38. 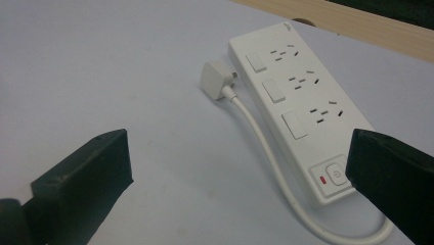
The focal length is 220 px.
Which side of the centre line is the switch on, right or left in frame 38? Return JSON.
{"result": "right"}
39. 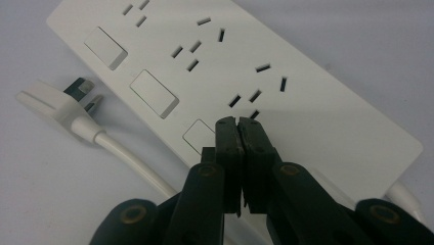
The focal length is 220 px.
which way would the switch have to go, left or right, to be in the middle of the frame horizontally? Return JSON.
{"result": "right"}
